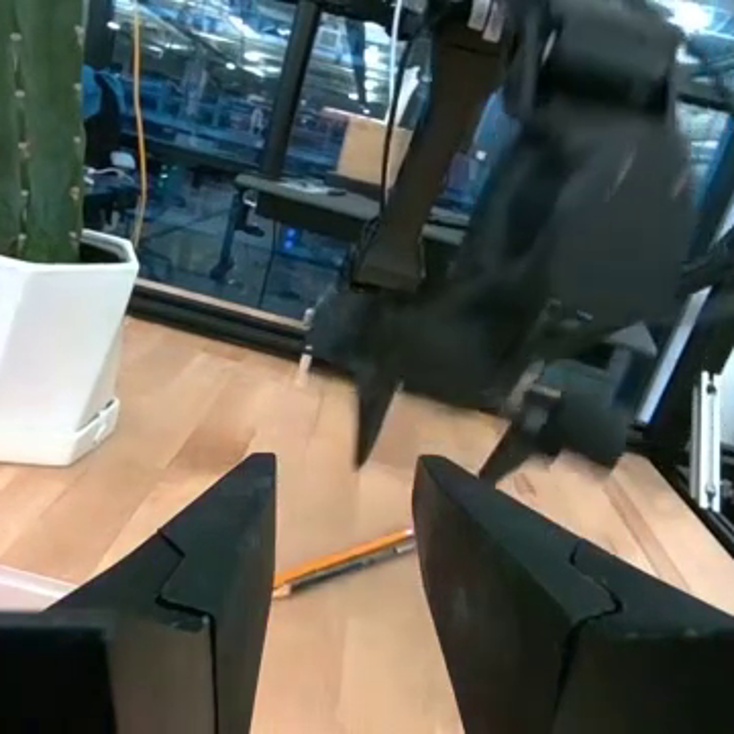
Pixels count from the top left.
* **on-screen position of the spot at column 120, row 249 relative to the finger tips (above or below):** above
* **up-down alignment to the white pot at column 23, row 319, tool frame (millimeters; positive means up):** -46
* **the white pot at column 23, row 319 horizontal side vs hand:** left
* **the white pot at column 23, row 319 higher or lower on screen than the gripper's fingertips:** higher
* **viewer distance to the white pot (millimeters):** 386
